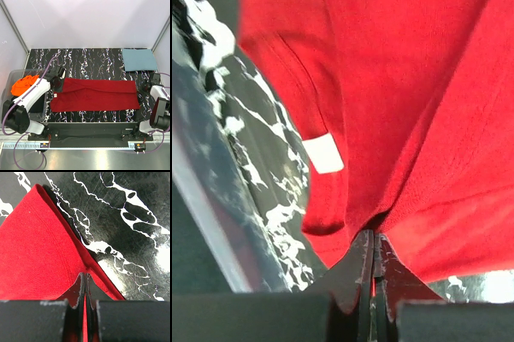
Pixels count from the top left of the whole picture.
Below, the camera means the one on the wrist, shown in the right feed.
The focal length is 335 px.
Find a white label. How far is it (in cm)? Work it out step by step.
Pixel: (325, 152)
Endpoints: (316, 138), (331, 171)
Size in pixels = √((331 − 316)² + (171 − 138)²) = 36 px
Real size ≈ 2.6 cm
Depth = focal length × real size / size in pixels = 335 × 2.6 / 36 = 24.2 cm
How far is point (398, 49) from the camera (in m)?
0.21
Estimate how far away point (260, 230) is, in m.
0.28
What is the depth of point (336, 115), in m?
0.22
